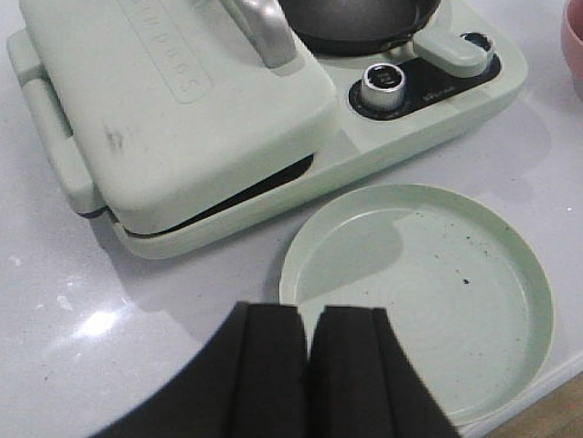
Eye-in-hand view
please estimate depth for point 228,176
Measure in centimetres. Answer: 36.4 centimetres
How far are point 488,46 and point 130,395 from each other? Measure in centimetres. Answer: 36.5 centimetres
What distance separates point 108,314 from the camera? Measure in centimetres. Answer: 41.1 centimetres
Can you tell how far point 290,173 is from the camera? Measure in centimetres. Answer: 40.4 centimetres
Is point 488,46 further away from the camera than point 130,395? True or false? Answer: True
If I'm looking through this camera, how far away is point 472,103? Measure in centimetres. Answer: 44.3 centimetres
Along the viewing direction, how far away is point 10,317? Measure in centimetres. Answer: 41.2 centimetres
